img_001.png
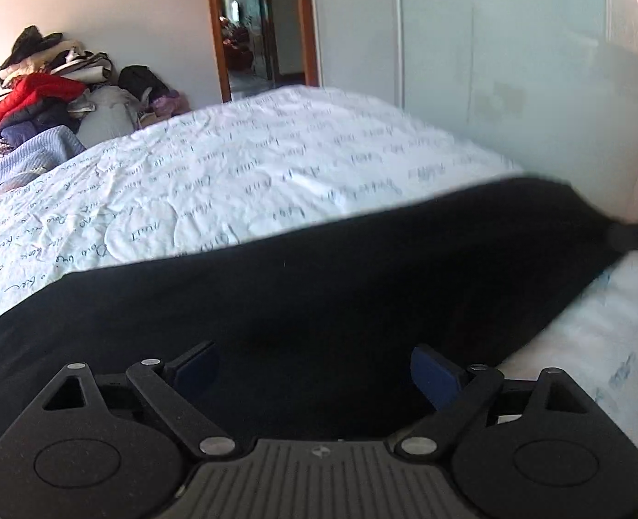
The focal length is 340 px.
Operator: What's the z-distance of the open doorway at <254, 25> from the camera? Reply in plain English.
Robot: The camera is 3635 mm from the open doorway at <254, 25>.
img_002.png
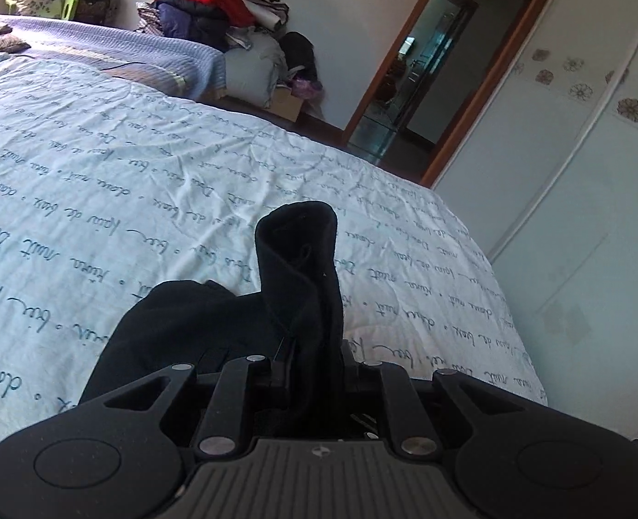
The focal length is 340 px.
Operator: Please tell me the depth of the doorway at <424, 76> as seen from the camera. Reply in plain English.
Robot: The doorway at <424, 76> sits about 3735 mm away.
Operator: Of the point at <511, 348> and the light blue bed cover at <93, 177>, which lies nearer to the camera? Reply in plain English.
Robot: The light blue bed cover at <93, 177>, I think.
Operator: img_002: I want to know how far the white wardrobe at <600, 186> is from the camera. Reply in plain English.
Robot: 648 mm.
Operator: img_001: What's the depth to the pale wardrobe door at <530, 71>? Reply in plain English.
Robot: 488 mm or so.
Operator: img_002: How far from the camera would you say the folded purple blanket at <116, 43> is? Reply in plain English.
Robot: I'd estimate 921 mm.
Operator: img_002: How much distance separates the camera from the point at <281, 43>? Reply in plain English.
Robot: It's roughly 2061 mm from the lens.
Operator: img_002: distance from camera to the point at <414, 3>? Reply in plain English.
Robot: The point at <414, 3> sits about 1936 mm away.
